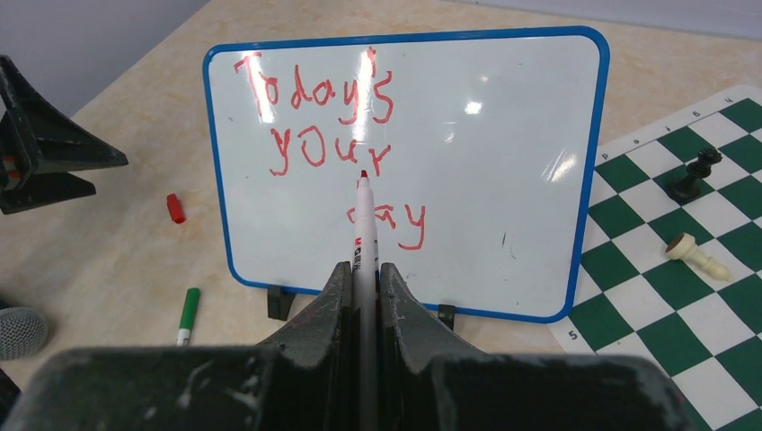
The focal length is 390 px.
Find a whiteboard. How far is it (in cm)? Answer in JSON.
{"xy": [469, 116], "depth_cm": 26.8}
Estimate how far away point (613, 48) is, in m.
0.48
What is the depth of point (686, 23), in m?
0.47
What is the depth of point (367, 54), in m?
0.27
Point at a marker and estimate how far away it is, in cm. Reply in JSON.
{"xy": [194, 292], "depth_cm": 38.7}
